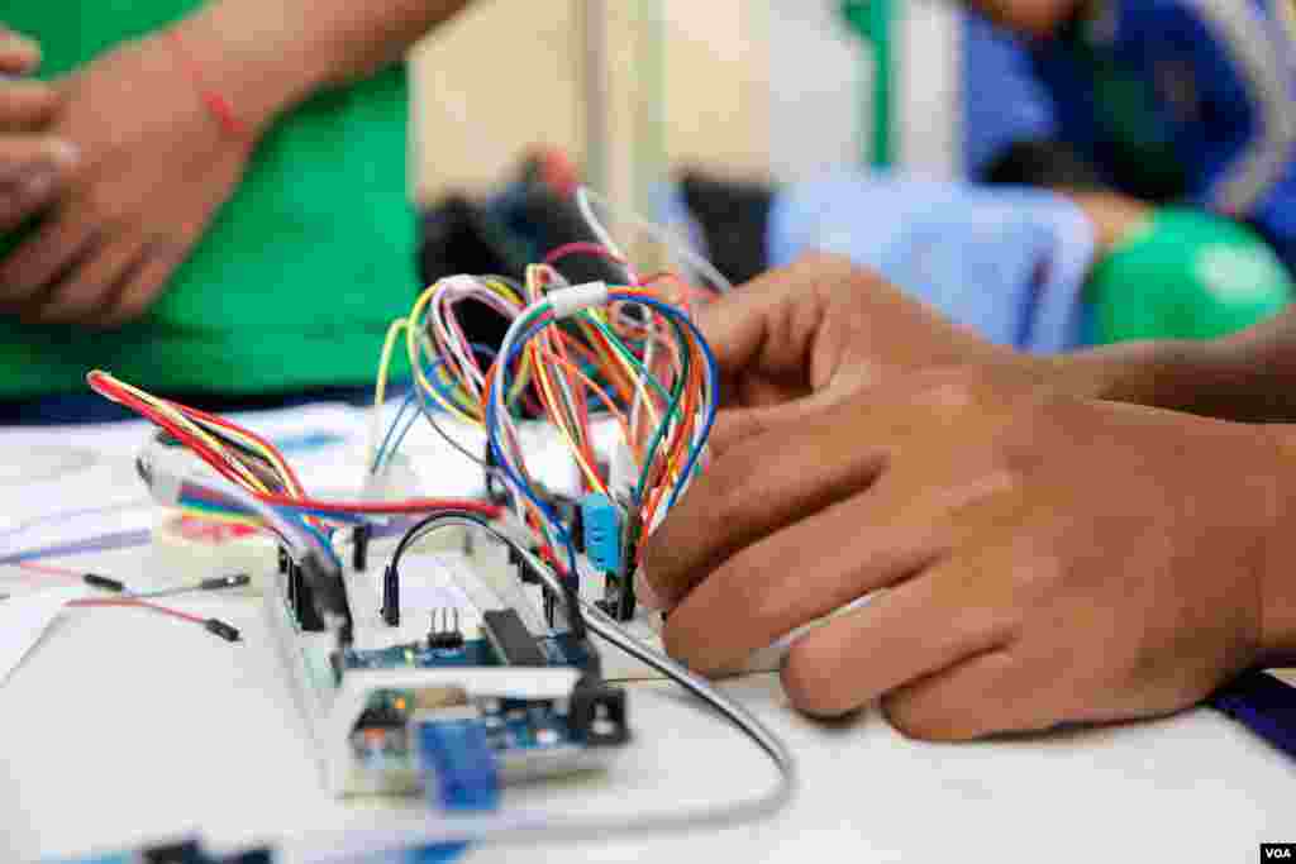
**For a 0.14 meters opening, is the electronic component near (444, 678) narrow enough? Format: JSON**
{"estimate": true}

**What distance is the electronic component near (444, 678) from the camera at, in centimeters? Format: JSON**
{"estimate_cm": 29.3}

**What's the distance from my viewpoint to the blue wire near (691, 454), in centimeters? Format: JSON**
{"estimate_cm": 36.8}

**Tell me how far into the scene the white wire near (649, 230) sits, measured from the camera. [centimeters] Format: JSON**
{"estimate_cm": 43.8}

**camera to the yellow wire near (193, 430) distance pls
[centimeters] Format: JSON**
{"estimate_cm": 35.6}

